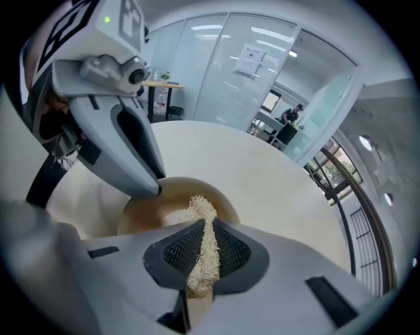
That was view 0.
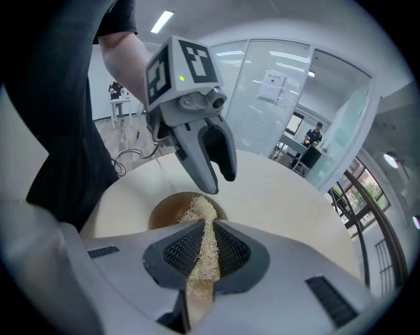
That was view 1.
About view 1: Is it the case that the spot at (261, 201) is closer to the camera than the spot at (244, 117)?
yes

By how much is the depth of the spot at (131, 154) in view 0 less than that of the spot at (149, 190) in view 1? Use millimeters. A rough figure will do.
136

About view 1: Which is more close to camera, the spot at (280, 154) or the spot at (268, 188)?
spot at (268, 188)

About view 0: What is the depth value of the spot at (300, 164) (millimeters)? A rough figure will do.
1140

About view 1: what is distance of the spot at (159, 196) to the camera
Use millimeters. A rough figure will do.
204

